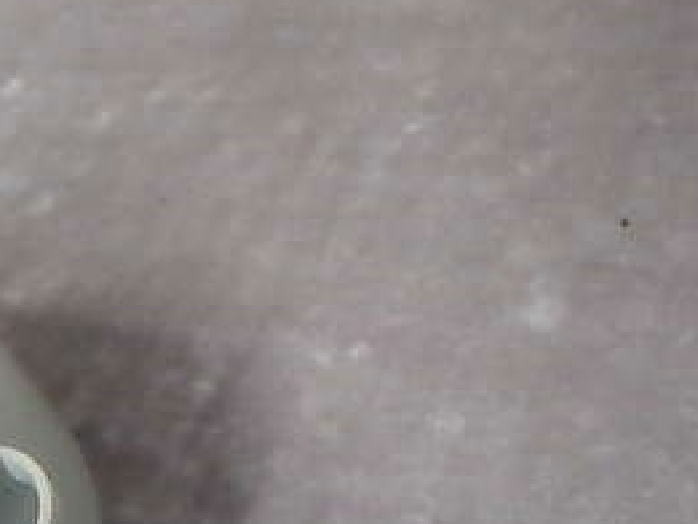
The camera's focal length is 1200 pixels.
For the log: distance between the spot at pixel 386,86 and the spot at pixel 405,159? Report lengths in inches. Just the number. 2.2
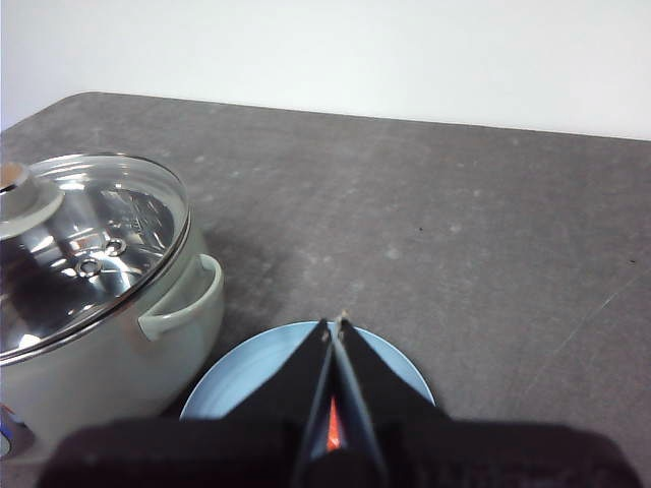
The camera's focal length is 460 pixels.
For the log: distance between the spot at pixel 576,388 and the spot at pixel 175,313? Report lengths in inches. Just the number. 12.8
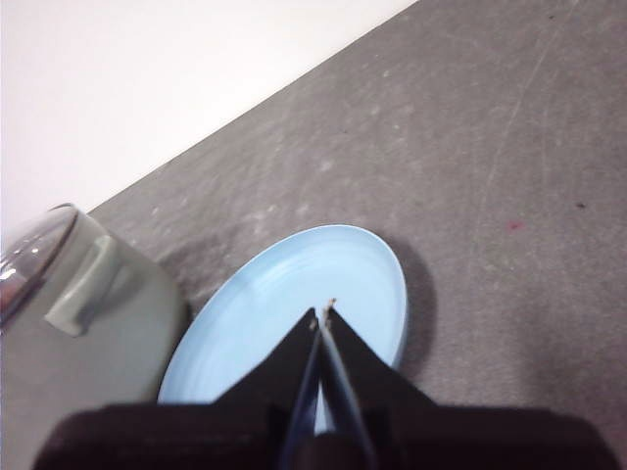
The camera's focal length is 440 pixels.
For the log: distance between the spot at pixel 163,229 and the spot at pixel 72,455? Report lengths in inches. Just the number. 24.2
